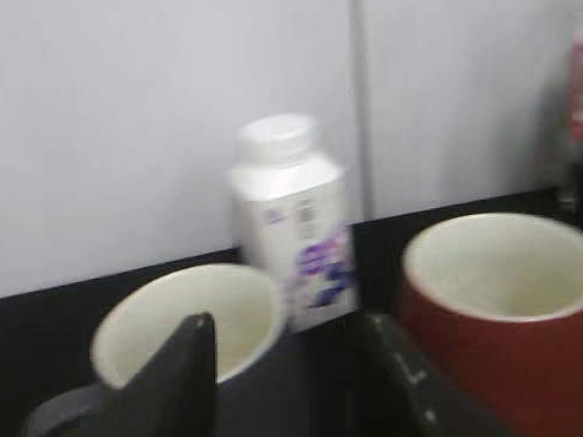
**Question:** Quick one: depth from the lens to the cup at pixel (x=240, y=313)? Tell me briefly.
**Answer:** Somewhere near 246 mm.

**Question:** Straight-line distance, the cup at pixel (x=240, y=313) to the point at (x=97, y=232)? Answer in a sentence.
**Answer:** The distance is about 202 mm.

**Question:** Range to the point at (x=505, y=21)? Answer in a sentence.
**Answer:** I'd say 393 mm.

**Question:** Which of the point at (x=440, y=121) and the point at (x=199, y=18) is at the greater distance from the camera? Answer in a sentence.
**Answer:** My answer is the point at (x=440, y=121).

